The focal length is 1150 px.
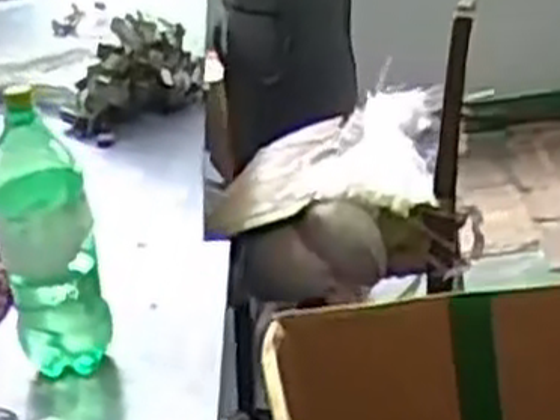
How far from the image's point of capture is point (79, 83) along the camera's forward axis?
2.265m

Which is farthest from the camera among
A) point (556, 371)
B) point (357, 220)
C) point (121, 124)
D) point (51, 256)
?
point (121, 124)

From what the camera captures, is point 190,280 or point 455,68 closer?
point 190,280

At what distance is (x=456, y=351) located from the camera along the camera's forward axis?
1.329 metres

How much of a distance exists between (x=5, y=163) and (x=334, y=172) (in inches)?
36.52

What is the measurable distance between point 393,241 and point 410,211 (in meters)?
0.061

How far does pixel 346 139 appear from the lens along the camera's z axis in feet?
7.340

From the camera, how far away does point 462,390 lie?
1.339 metres

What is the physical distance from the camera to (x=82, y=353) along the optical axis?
1313 millimetres

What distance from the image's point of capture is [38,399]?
1273mm

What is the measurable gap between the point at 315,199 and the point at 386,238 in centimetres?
13.6

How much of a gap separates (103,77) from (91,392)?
107.9 cm

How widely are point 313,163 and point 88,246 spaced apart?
95.0 cm

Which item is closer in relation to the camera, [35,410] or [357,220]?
[35,410]

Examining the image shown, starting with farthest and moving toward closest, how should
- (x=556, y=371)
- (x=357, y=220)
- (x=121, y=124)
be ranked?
(x=121, y=124) > (x=357, y=220) > (x=556, y=371)

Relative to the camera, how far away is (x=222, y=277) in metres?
1.473

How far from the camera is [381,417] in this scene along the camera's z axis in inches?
52.18

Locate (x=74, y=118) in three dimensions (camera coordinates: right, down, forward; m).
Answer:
(-0.405, -0.180, 2.246)

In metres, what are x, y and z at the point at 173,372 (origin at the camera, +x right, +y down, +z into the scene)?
(-0.118, 0.180, 1.289)

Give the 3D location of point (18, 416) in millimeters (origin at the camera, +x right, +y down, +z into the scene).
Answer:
(-275, 217, 1219)

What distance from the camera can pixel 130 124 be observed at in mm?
2153

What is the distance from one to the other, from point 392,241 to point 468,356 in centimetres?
65.0

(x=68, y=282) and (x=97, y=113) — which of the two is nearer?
(x=68, y=282)
